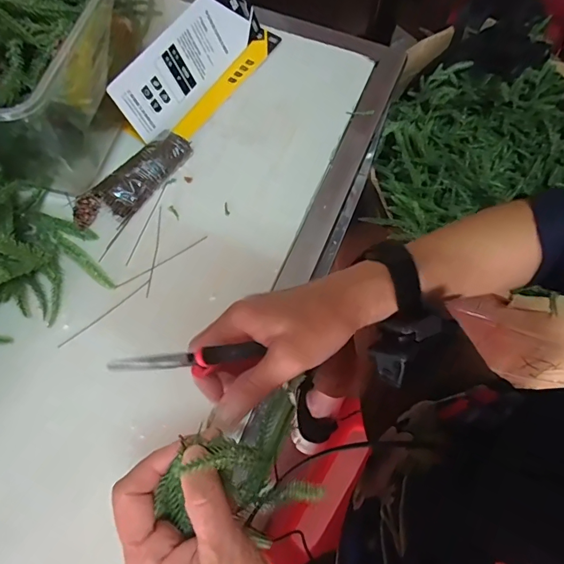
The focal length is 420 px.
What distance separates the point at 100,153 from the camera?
1.434ft

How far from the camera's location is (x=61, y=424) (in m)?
0.36

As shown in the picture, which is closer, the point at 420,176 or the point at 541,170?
the point at 420,176

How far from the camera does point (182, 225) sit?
1.409ft

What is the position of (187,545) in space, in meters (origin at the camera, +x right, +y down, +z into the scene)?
(-0.052, 0.144, 0.230)

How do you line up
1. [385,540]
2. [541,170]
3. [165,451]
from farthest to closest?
[541,170] → [385,540] → [165,451]

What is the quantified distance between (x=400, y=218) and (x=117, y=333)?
48.9cm

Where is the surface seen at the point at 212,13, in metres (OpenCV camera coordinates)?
(-0.078, -0.303, 0.474)

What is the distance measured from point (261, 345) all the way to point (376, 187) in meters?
0.53

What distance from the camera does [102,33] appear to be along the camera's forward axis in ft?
1.44

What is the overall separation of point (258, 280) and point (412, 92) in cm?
63.7

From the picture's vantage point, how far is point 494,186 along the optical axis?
0.83 metres

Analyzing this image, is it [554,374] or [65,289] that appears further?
[554,374]

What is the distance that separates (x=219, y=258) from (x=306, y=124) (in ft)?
0.66

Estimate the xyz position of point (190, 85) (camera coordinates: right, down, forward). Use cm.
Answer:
(-10.4, -22.2, 47.6)

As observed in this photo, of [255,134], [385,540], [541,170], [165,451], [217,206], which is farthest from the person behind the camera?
[541,170]

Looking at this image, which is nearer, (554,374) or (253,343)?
(253,343)

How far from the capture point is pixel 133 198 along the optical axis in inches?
16.69

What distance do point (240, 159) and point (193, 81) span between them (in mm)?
107

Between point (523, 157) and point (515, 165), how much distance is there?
0.070 ft

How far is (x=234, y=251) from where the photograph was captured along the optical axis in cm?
42.2

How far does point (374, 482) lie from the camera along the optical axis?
0.41 metres

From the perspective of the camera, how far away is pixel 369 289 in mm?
281
